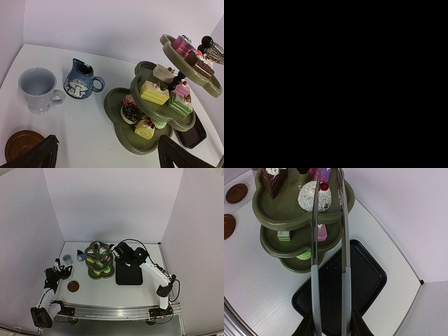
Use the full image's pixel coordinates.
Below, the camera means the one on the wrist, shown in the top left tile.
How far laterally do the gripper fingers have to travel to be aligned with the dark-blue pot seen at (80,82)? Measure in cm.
Roughly 7.9 centimetres left for the dark-blue pot seen at (80,82).
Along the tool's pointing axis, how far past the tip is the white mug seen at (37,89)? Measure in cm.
Approximately 16.7 centimetres.
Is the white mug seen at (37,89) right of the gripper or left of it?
My answer: left.
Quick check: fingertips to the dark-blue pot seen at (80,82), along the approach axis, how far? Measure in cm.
22.6 centimetres ahead.
